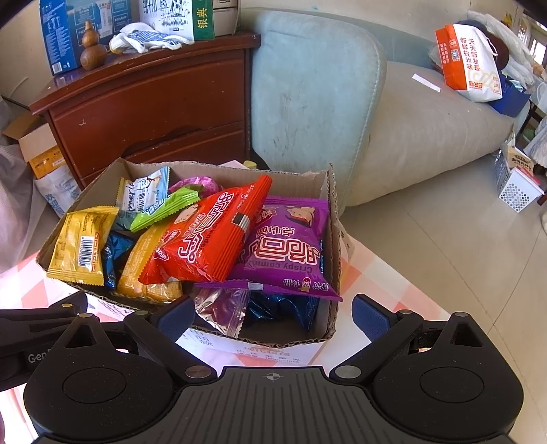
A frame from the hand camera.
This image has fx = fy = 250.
[request] What's the depth of the spot at (x=427, y=314) in this frame (centimetres)? A rough figure will do. Say it as you would aloud.
[reply] Twenty-five centimetres.
[request] What distance separates the spot at (x=160, y=111) from the camera (centimetres)? A rough figure will do. Say it as you would aloud.
[reply] Forty-five centimetres.
[request] In this picture, how far from the camera is the spot at (x=164, y=140) (centimetres)? A rough figure will do. Say it as you would aloud.
[reply] Fifty-one centimetres.
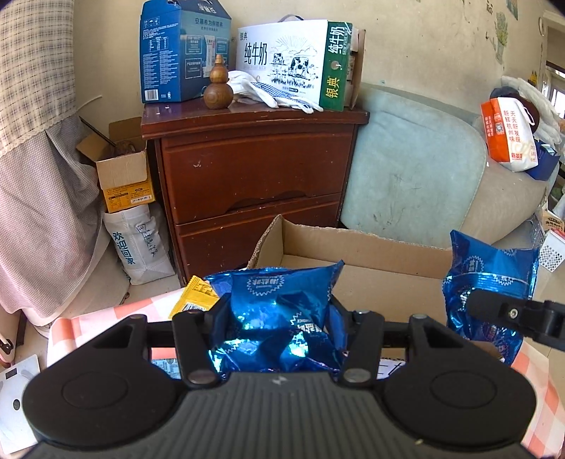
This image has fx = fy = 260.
[request] What's the depth of the spot at (x=168, y=316) in this frame (centimetres)? A rough figure will do. Say it as you would aloud.
[reply] Twenty-nine centimetres.
[request] What distance separates the spot at (x=119, y=339) from the camera (centimetres)? A rough figure will do. Say it as you would aloud.
[reply] Eight centimetres.
[request] In this picture, how far from the camera is the spot at (x=106, y=339) (centimetres)? A rough figure will do. Say it as you would aloud.
[reply] Seven centimetres.
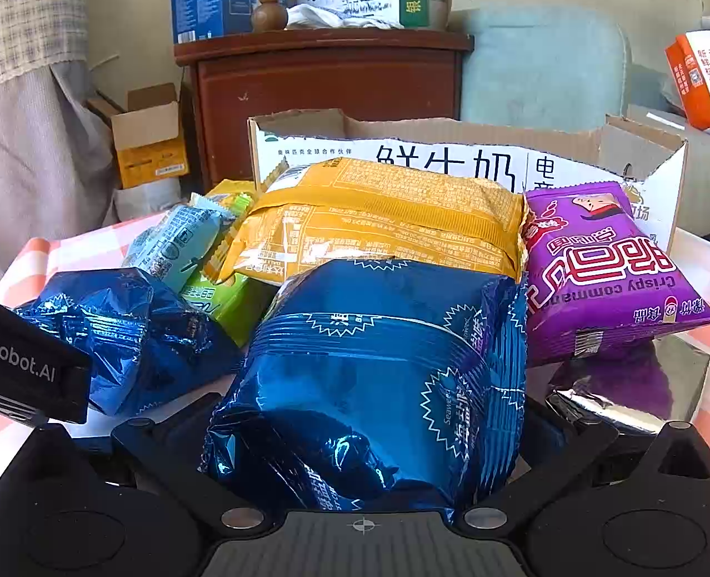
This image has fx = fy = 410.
[request] What's the depth of the spot at (x=138, y=23) in this frame (centimetres)? A rough figure will do. Say it as you would aloud.
[reply] Seventy-one centimetres.
[request] What distance separates the spot at (x=508, y=210) from the camera (centimetres)? A rough figure will do. Say it as you would aloud.
[reply] Sixteen centimetres.
[request] In this picture, how far from the camera is the spot at (x=492, y=277) (centimetres)? A rough figure will do. Say it as you would aloud.
[reply] Eleven centimetres.
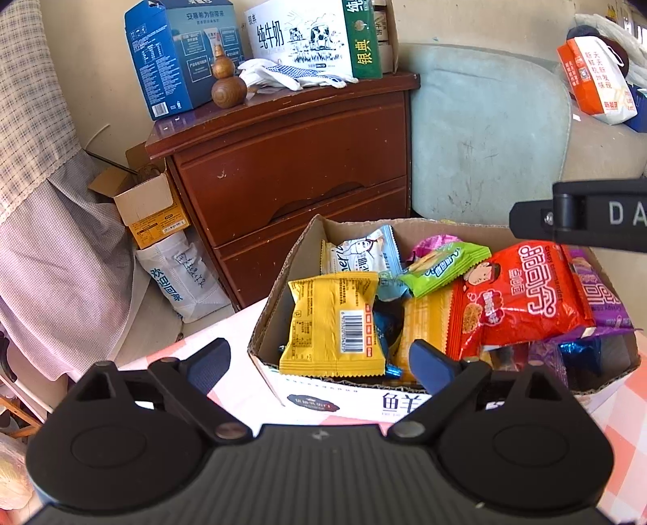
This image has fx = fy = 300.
[request] What's the depth of the spot at (x=152, y=168) in this frame (centimetres)? A rough figure will do. Say it as you would aloud.
[reply] Sixty-seven centimetres.
[request] What distance separates the spot at (x=426, y=173) from the camera (centimetres)? A rough figure will do. Say it as you would aloud.
[reply] Fifty-seven centimetres.
[request] In this picture, how far from the camera is the spot at (x=354, y=76) (centimetres)? A rough figure will do. Say it as you would aloud.
[reply] Forty-two centimetres.
